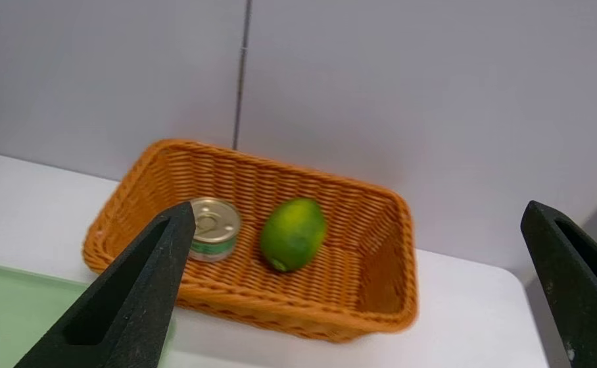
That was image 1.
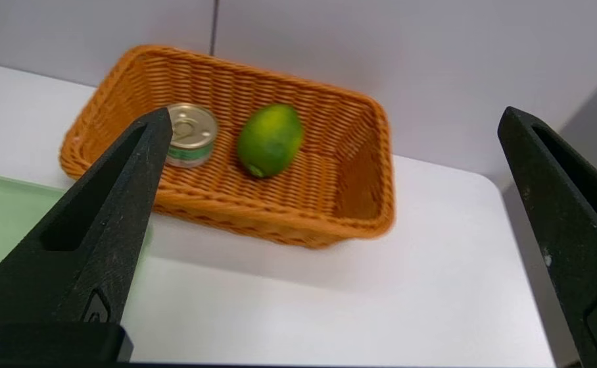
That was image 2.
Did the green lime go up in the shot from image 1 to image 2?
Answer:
yes
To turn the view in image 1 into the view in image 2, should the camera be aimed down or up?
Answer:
down
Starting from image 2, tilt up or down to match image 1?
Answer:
up
